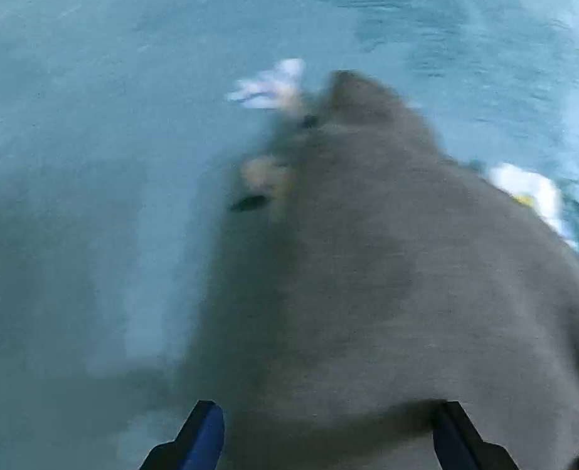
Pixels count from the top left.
In this photo, of the spot at (x=568, y=132) and the spot at (x=402, y=64), the one closer to the camera is the spot at (x=402, y=64).
The camera sees the spot at (x=126, y=143) at a depth of 14 cm.
Comparing how far the spot at (x=417, y=440) and the spot at (x=315, y=91) are from the camera, the nearer is the spot at (x=417, y=440).
